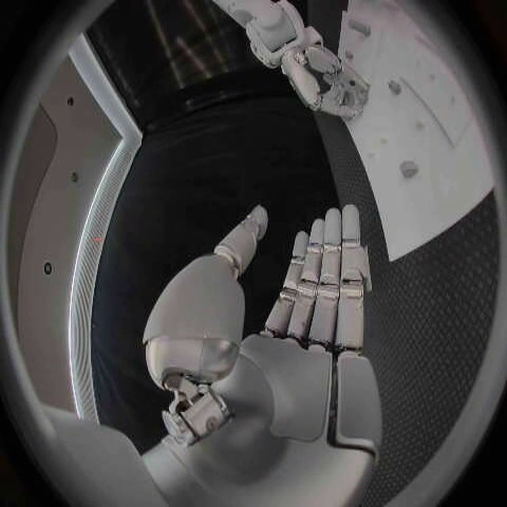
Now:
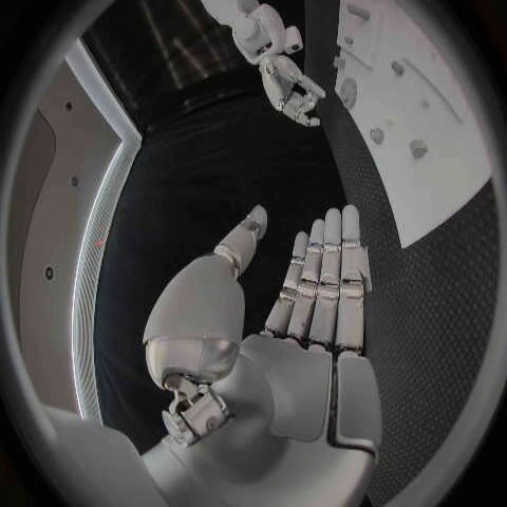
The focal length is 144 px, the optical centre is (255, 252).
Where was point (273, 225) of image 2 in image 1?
[272, 226]
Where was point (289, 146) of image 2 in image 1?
[288, 150]
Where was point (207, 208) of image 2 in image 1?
[206, 209]
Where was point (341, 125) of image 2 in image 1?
[338, 135]
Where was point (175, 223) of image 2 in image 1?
[175, 223]
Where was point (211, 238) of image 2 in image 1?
[211, 238]
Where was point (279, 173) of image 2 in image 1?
[277, 178]
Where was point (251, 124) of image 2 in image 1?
[252, 127]
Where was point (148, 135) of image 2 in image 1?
[148, 133]
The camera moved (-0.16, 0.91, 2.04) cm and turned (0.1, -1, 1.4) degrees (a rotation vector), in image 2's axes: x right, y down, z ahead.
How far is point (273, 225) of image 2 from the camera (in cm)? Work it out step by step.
Same point in image 1: (272, 226)
Lens distortion: too large to triangulate
Depth by eye ~ 65.1 cm
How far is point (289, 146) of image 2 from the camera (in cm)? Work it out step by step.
Same point in image 1: (288, 150)
Lens distortion: too large to triangulate
Depth by eye ~ 77.7 cm
